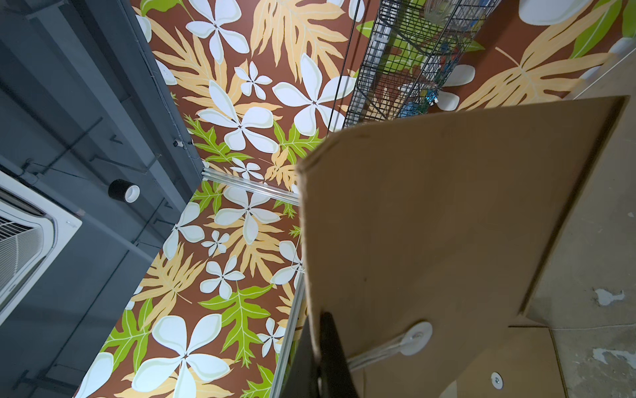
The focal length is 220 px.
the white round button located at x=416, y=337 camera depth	5.5 inches
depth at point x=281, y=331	29.6 inches
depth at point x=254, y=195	39.0 inches
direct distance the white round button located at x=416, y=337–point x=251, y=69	23.9 inches
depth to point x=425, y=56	18.2 inches
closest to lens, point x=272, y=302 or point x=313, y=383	point x=313, y=383
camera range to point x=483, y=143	3.9 inches
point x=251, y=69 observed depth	21.9 inches
